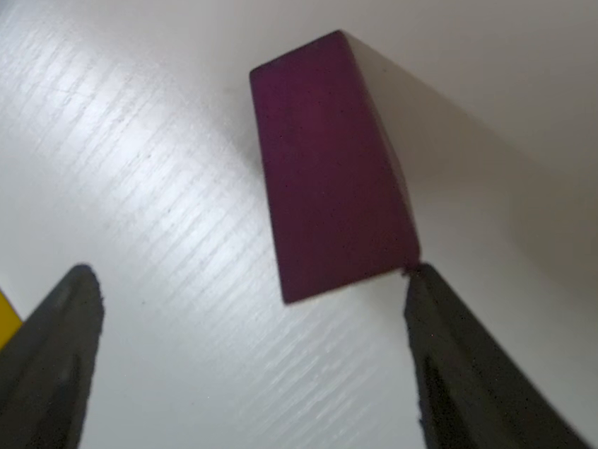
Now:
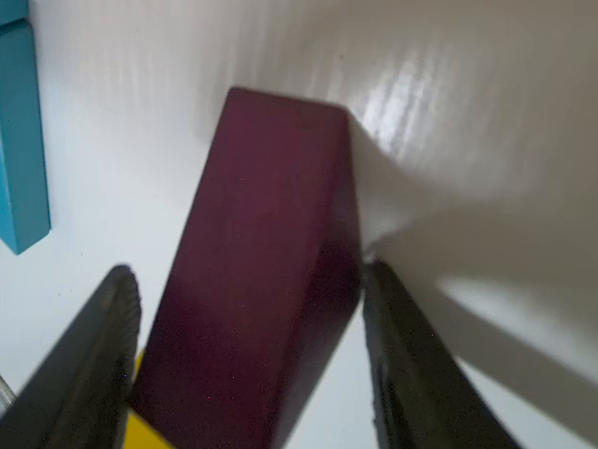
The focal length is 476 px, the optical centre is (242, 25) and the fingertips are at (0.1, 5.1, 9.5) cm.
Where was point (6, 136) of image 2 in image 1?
out of view
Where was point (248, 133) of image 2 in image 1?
[294, 96]
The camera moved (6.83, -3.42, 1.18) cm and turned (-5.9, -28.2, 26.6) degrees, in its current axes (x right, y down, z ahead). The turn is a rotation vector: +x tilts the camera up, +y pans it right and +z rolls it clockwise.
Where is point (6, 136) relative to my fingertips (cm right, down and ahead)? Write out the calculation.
Match in image 1: out of view, so can't triangulate
Depth by eye ≈ 15.3 cm
Right of the camera ≈ -7.7 cm
Down from the camera ≈ 3.4 cm
Offset = (right, down, depth) - fingertips = (-7.7, 3.4, 15.3) - (0.1, 5.1, 9.5) = (-7.8, -1.7, 5.8) cm
Is that point where the fingertips would close? no
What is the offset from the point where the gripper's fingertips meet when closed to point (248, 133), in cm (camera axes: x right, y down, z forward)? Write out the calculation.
Match in image 1: (294, 96)
Lens distortion: small
With the camera's turn undone = (294, 96) rotated by (5.9, 28.2, -26.6) degrees = (580, -42)
Parallax in x = 580 - 248 = 332 px
Pixels from centre = 580 - 242 = 338 px
Depth = (focal length * move right - pixels from centre * move ahead) / parallax = (476 * 6.83 - 338 * 1.18) / 332 = (3251.08 - 398.84) / 332 = 2852.24 / 332 = 8.6 cm
Right of the camera = (x - centre x) * depth / focal length = (248 - 242) * 8.6 / 476 = 0.1 cm
Down from the camera = (y - centre y) * depth / focal length = (133 - 25) * 8.6 / 476 = 2.0 cm
Offset = (right, down, depth) - fingertips = (0.1, 2.0, 8.6) - (0.1, 5.1, 9.5) = (0.0, -3.1, -0.9) cm
Is that point where the fingertips would close? no
